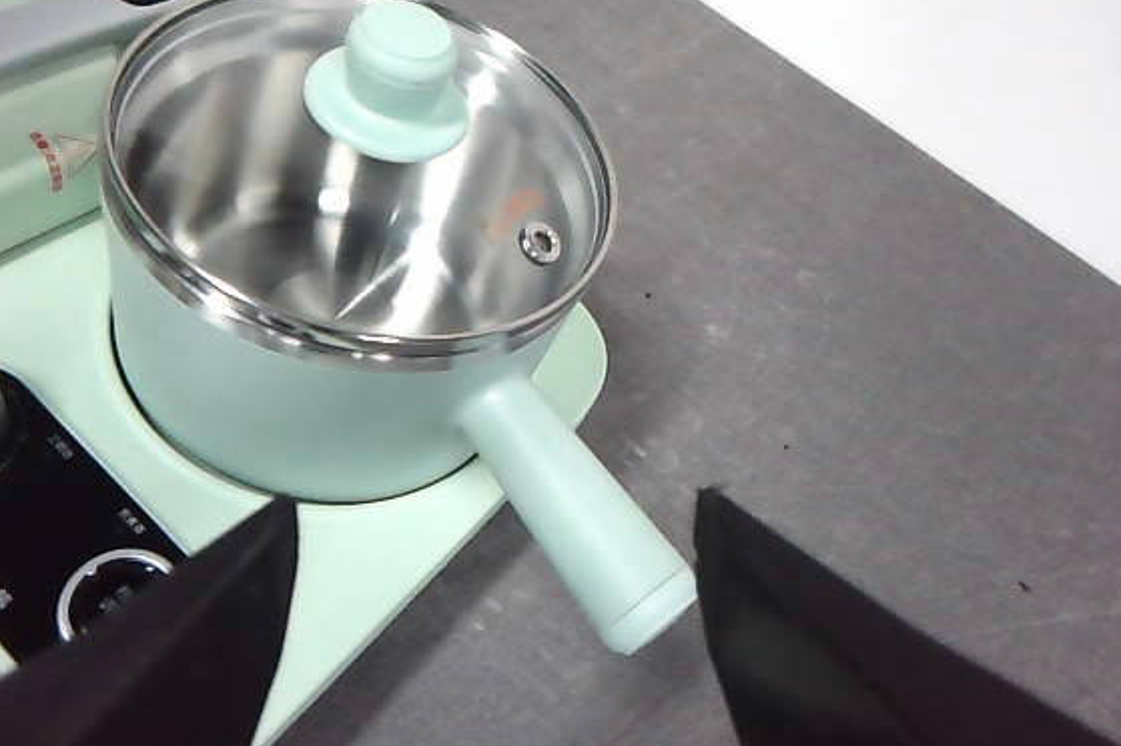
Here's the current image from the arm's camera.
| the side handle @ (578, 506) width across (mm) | 28 |
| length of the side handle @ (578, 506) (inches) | 3 |
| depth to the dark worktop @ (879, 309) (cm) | 53 |
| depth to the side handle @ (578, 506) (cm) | 25 |
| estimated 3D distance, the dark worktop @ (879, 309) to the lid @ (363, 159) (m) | 0.38 |
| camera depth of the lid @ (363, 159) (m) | 0.26 |
